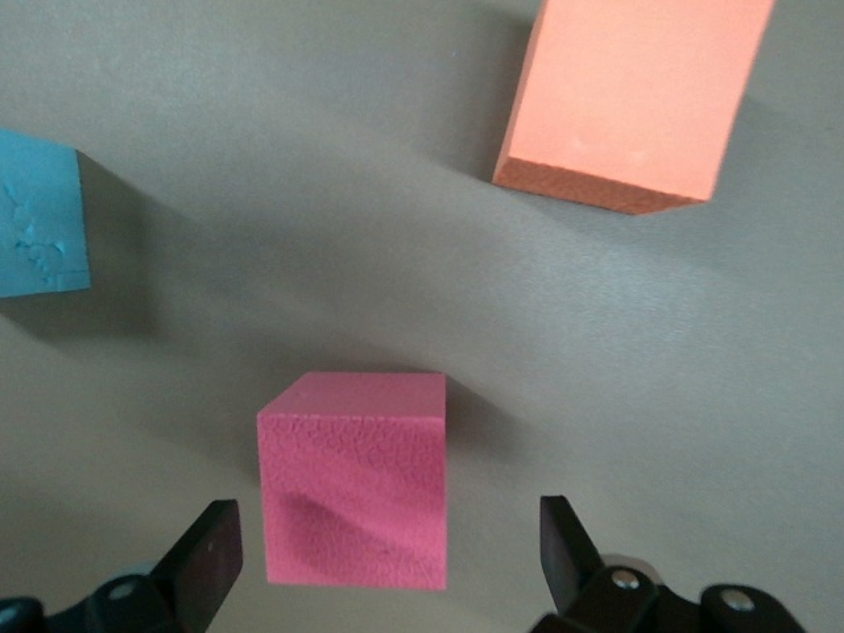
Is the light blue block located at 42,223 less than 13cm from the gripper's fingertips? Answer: No
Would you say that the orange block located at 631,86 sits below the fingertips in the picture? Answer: No.
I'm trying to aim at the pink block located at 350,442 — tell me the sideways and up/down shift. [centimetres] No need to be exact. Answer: About 1cm to the left and 2cm up.
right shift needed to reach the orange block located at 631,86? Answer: Yes
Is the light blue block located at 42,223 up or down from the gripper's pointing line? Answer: It's up in the gripper's frame.
